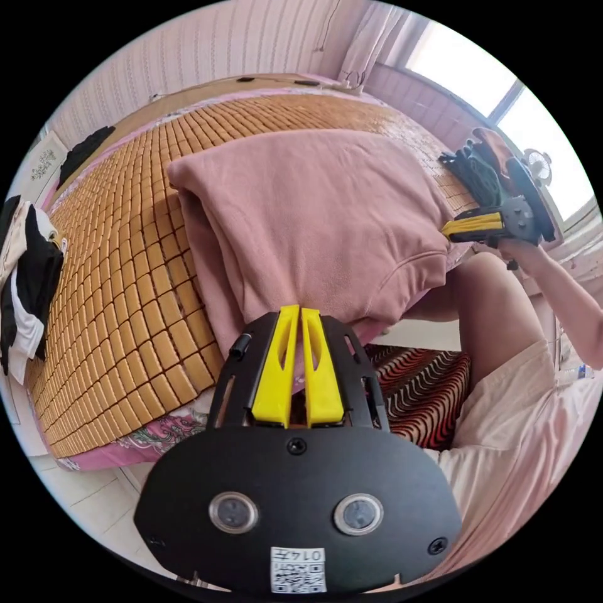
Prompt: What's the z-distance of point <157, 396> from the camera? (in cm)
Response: About 13.3 cm.

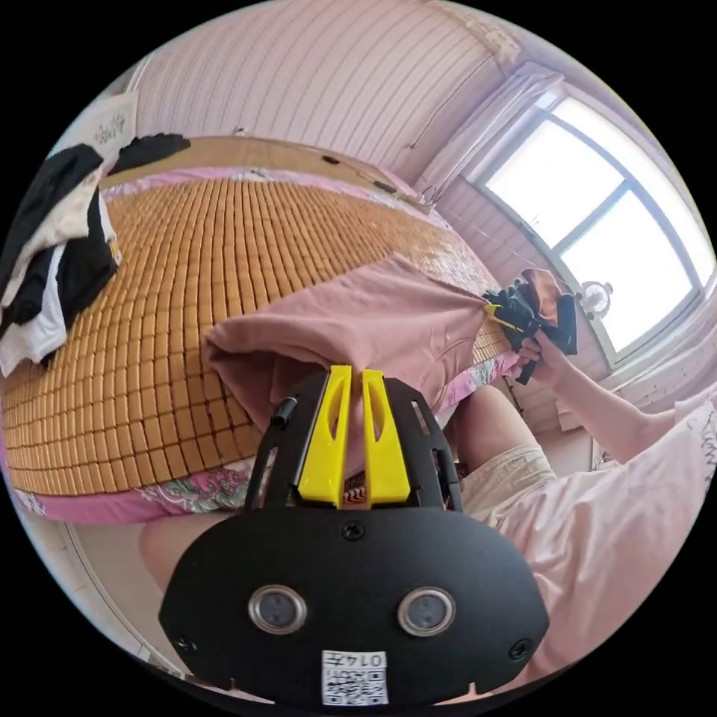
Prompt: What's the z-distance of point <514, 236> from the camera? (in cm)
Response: About 121.1 cm.

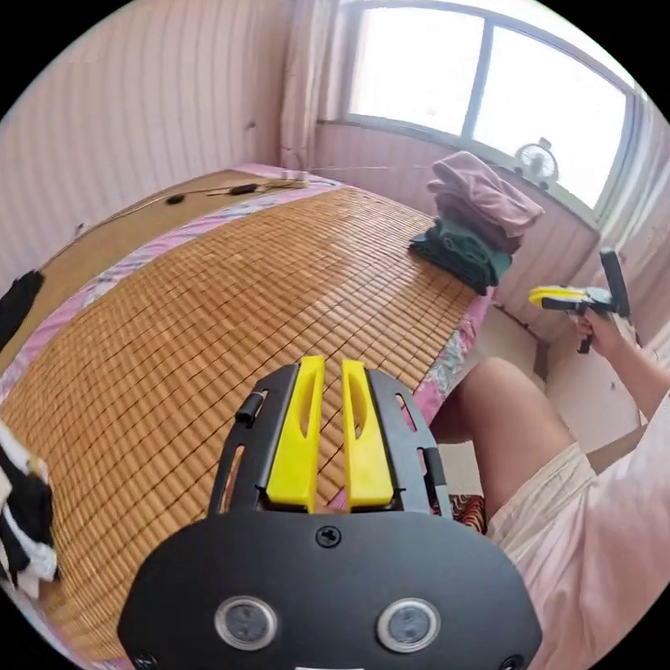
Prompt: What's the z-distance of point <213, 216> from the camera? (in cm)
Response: About 77.5 cm.

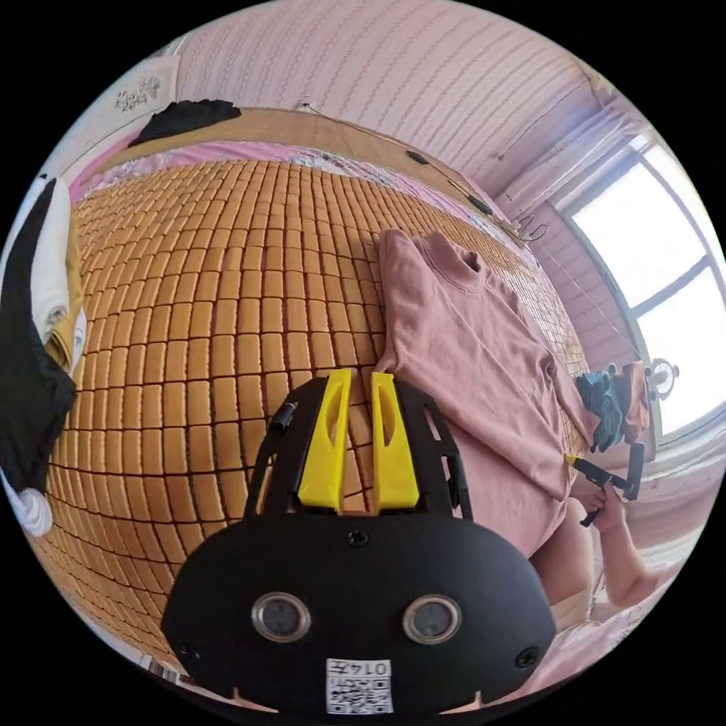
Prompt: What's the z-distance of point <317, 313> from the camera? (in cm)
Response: About 21.2 cm.

